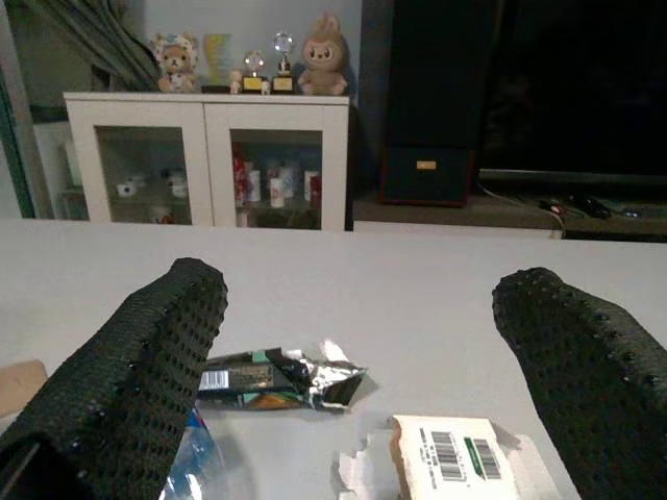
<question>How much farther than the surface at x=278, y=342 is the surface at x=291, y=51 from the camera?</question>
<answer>Around 85.5cm</answer>
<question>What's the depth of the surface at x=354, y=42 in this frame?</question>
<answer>Around 119.9cm</answer>
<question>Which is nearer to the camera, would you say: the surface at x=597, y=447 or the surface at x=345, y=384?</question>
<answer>The surface at x=597, y=447</answer>
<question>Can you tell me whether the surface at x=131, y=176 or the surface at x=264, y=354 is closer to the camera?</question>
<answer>The surface at x=264, y=354</answer>
